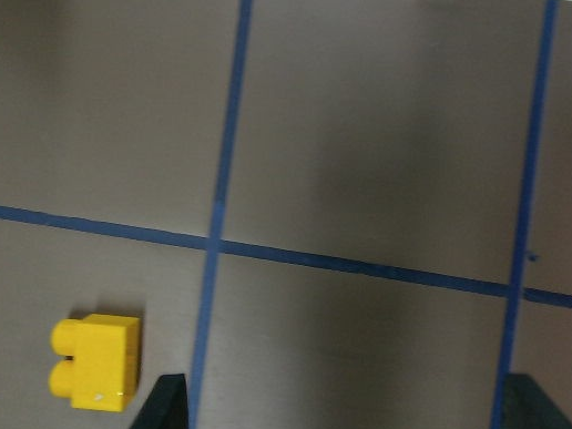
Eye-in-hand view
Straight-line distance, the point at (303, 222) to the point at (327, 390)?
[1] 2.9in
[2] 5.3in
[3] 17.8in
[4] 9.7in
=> 2
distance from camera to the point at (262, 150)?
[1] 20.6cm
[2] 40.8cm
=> 2
